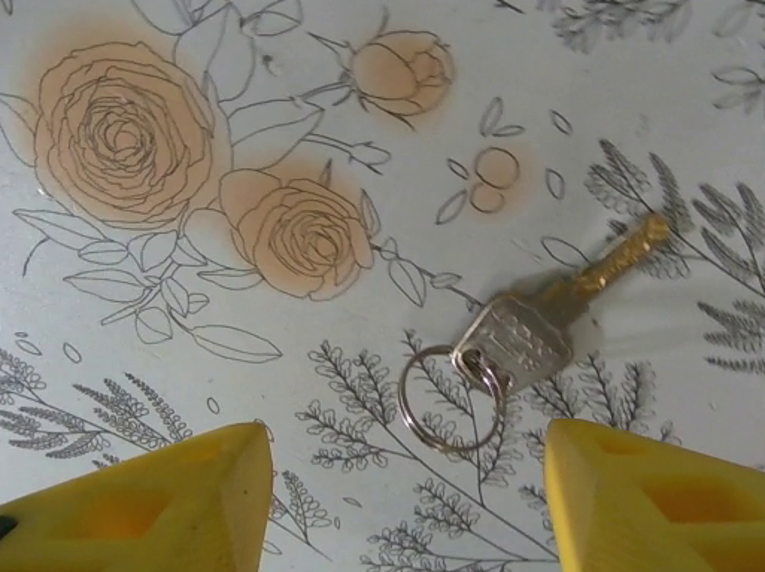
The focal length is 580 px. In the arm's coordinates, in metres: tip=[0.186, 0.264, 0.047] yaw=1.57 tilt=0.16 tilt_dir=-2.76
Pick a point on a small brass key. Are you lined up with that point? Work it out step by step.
Small brass key: pixel (518, 343)
Spot straight below the gripper: (415, 341)
Error right in the picture ≈ 0.022 m
Error up in the picture ≈ 0.001 m
Picture right, in the arm's axes = (cos(yaw), sin(yaw)) = (cos(1.57), sin(1.57)) = (0.001, 1.000)
Picture up, in the arm's axes = (-sin(yaw), cos(yaw)) = (-1.000, 0.001)
Move = error right * picture right + error up * picture up = 0.022 * (0.001, 1.000) + 0.001 * (-1.000, 0.001) = (-0.001, 0.022) m
Goal = tip + move = (0.186, 0.264) + (-0.001, 0.022) = (0.185, 0.286) m
Distance to move = sqrt((-0.001)^2 + 0.022^2) = 0.022 m
Lined up (within 0.02 m)? 0.022 >= 0.02, so no
